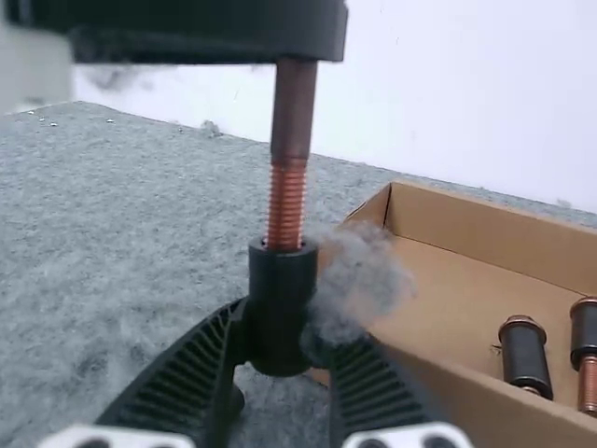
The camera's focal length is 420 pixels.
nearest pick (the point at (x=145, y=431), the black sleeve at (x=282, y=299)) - the point at (x=145, y=431)
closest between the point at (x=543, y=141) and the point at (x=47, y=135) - the point at (x=543, y=141)
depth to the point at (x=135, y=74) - 58 cm
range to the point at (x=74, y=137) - 50 cm
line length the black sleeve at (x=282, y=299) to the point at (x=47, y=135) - 51 cm
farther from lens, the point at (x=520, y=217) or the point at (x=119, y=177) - the point at (x=119, y=177)
